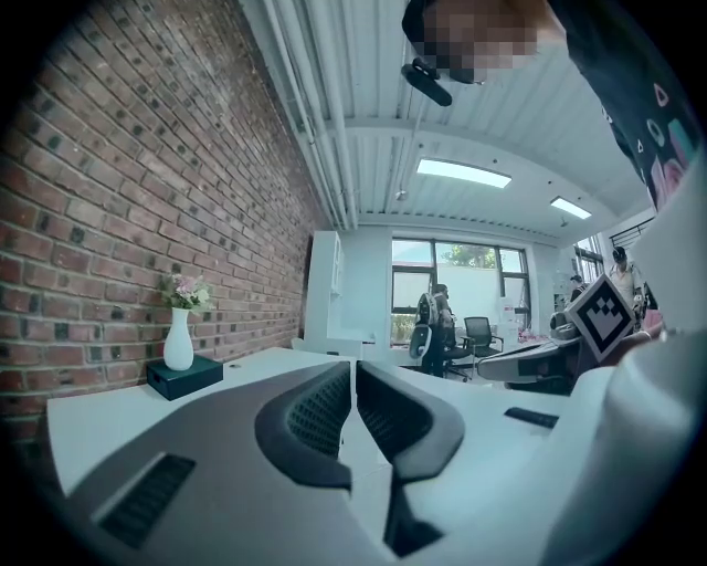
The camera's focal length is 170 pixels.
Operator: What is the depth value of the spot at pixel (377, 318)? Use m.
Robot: 2.93
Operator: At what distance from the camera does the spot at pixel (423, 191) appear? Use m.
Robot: 2.56
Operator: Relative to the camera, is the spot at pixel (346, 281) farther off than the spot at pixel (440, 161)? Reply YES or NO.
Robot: YES.
